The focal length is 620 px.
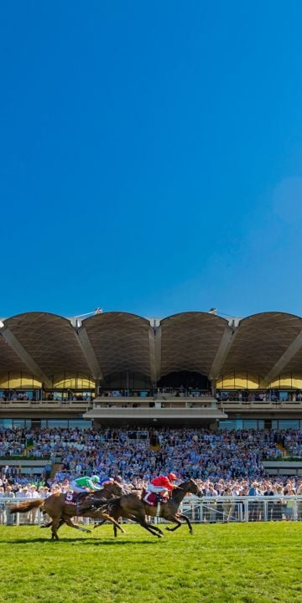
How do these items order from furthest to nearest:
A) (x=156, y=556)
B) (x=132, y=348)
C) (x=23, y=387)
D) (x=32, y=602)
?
(x=23, y=387) > (x=132, y=348) > (x=156, y=556) > (x=32, y=602)

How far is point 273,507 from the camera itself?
58.6ft

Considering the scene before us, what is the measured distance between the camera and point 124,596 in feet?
29.7

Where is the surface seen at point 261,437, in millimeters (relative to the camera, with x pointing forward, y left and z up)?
(43062, -7703, -9519)

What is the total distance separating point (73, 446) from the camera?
39.1 meters

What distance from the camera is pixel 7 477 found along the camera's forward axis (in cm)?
3381

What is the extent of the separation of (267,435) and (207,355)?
8.50 meters

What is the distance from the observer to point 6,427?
161ft

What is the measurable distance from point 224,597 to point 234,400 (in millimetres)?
39889

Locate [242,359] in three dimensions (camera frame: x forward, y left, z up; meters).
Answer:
(52.09, -7.76, -4.93)

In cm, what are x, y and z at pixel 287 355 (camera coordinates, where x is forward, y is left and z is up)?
(4797, -1060, -421)

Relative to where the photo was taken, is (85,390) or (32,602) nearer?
(32,602)

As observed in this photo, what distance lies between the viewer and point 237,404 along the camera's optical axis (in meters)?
47.9

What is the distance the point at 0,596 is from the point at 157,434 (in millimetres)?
35112

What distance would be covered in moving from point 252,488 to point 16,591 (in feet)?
41.7

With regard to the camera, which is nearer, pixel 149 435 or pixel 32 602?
pixel 32 602

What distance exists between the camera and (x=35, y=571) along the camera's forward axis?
394 inches

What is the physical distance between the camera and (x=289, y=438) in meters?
42.2

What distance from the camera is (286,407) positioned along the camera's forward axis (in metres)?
47.1

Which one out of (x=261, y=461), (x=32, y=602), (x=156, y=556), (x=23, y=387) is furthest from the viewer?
(x=23, y=387)

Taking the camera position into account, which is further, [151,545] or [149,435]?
[149,435]

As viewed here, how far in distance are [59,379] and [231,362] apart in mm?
15741

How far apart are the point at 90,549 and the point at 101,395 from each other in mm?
39659
